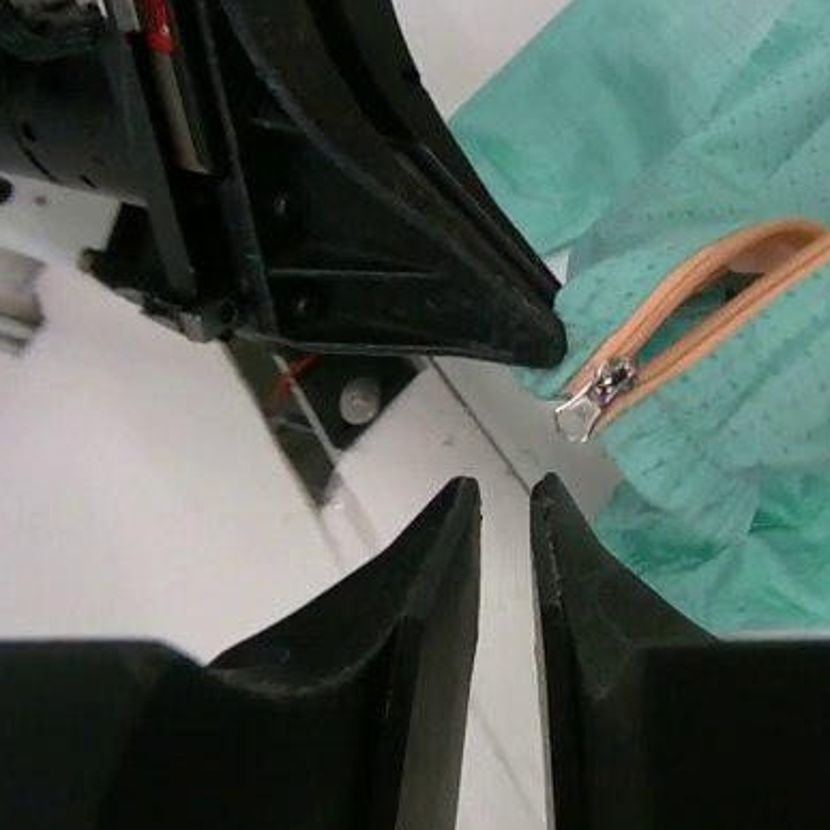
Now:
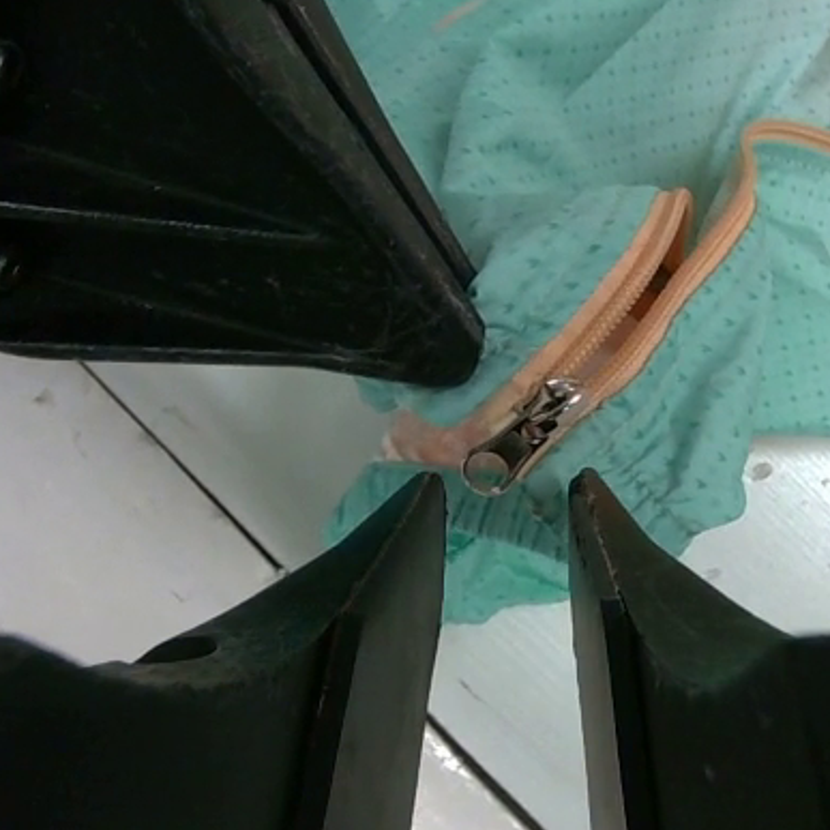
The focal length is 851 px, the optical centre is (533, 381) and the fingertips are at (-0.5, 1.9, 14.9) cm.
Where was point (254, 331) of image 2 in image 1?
[431, 335]
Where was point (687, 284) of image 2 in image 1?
[760, 290]
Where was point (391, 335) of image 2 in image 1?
[499, 332]
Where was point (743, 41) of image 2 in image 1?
out of view
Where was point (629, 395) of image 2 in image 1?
[691, 375]
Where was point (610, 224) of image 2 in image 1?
[671, 248]
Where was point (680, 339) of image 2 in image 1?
[759, 334]
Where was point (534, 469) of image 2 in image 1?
[607, 425]
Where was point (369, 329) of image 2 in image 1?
[486, 329]
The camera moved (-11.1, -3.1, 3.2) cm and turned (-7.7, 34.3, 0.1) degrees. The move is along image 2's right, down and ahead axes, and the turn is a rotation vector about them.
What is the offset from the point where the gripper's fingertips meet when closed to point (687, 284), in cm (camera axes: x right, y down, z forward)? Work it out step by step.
In image 1: (760, 290)
Lens distortion: small
Corrected for the turn = (760, 290) rotated by (7.7, -34.3, -0.1) degrees = (232, 165)
Parallax in x = 232 - 687 = -455 px
Pixels from centre = 232 - 533 = -301 px
Depth = (focal length × move right - pixels from centre × move ahead) / parallax = (851 × (-11.1) - (-301) × 3.2) / (-455) = (-9446.1 - (-963.2)) / (-455) = -8482.9 / (-455) = 18.6 cm
Right of the camera = (x - centre x) × depth / focal length = (687 - 533) × 18.6 / 851 = 3.4 cm
Down from the camera = (y - centre y) × depth / focal length = (284 - 381) × 18.6 / 851 = -2.1 cm
Offset = (right, down, depth) - fingertips = (3.4, -2.1, 18.6) - (-0.5, 1.9, 14.9) = (3.9, -4.0, 3.7) cm
Would closing now pinch that exact spot? no
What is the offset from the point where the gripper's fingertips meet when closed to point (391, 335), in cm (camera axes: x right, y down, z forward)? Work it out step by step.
In image 1: (499, 332)
Lens distortion: small
Corrected for the turn = (499, 332) rotated by (7.7, -34.3, -0.1) degrees = (-107, 185)
Parallax in x = -107 - 391 = -498 px
Pixels from centre = -107 - 533 = -640 px
Depth = (focal length × move right - pixels from centre × move ahead) / parallax = (851 × (-11.1) - (-640) × 3.2) / (-498) = (-9446.1 - (-2048)) / (-498) = -7398.1 / (-498) = 14.9 cm
Right of the camera = (x - centre x) × depth / focal length = (391 - 533) × 14.9 / 851 = -2.5 cm
Down from the camera = (y - centre y) × depth / focal length = (335 - 381) × 14.9 / 851 = -0.8 cm
Offset = (right, down, depth) - fingertips = (-2.5, -0.8, 14.9) - (-0.5, 1.9, 14.9) = (-2.0, -2.7, 0.0) cm
Would closing now pinch that exact spot? no
